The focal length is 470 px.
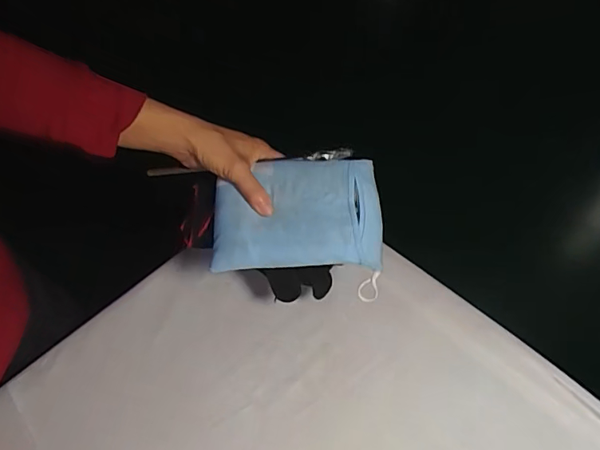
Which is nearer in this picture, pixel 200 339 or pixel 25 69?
pixel 25 69

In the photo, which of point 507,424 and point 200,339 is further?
point 200,339

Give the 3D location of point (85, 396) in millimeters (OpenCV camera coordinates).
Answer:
(-238, 191, 521)

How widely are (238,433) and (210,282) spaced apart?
0.610 ft

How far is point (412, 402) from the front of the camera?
502 millimetres

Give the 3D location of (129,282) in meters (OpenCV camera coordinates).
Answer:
(-0.211, 0.072, 0.581)

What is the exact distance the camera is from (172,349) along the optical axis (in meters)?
0.545

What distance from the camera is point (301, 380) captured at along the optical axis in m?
0.522

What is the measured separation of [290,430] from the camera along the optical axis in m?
0.496

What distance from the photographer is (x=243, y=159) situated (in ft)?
1.504

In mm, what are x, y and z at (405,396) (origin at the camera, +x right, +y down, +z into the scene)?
(114, 186, 506)

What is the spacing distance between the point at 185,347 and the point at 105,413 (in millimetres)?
107

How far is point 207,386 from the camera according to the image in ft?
1.717

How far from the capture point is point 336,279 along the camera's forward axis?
56.8cm

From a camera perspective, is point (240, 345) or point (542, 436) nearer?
point (542, 436)

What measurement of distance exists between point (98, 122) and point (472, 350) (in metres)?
0.452

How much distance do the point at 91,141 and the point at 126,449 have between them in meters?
0.318

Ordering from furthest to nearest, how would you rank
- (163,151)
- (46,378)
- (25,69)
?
1. (46,378)
2. (163,151)
3. (25,69)

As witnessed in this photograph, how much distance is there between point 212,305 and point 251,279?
0.058 metres

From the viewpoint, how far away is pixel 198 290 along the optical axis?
590 mm

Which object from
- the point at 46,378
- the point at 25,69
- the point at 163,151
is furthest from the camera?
the point at 46,378

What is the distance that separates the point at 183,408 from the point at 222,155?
10.98 inches

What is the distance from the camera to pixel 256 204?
1.491 ft
